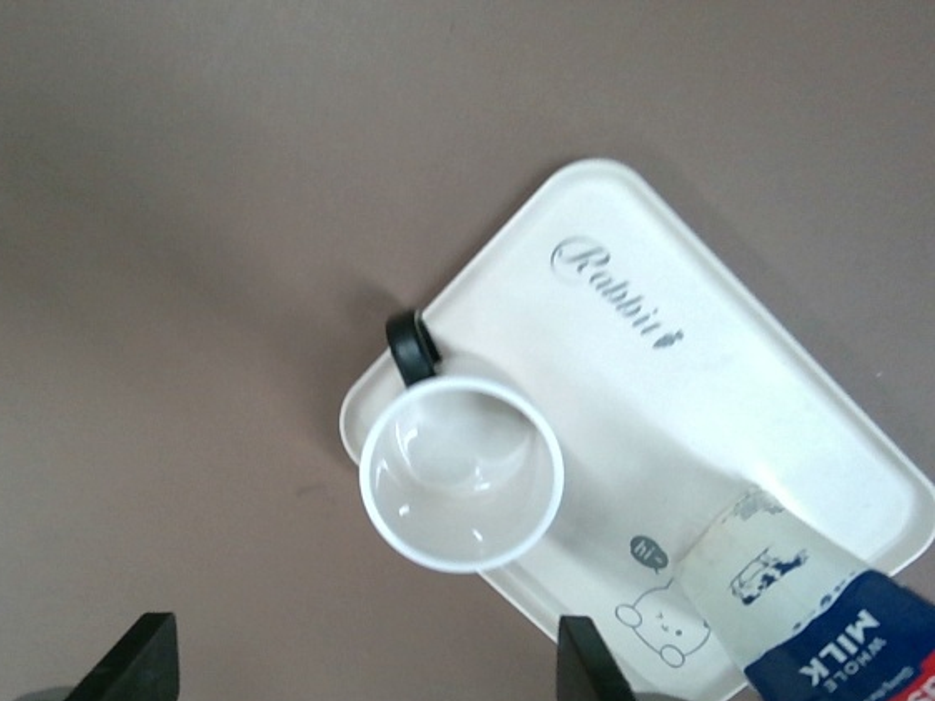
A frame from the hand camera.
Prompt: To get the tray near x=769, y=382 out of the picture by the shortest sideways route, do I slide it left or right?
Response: right

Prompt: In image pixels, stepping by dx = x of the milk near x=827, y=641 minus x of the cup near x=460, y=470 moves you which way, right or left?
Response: right

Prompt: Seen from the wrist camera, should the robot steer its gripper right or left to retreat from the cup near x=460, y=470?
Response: left

